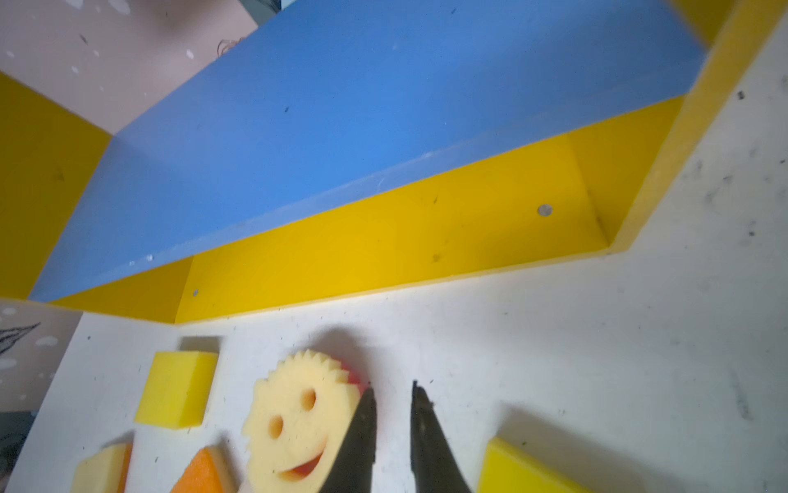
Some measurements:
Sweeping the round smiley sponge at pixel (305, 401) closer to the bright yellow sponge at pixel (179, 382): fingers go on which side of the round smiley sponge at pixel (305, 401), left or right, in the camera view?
Right.
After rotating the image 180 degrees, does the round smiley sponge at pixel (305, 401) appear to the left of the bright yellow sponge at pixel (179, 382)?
Yes.
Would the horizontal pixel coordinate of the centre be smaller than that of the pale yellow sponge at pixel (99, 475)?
No.
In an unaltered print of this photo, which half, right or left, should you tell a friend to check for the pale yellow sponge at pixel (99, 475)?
Left.
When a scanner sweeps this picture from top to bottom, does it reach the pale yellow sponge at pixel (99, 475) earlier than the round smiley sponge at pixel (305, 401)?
No.
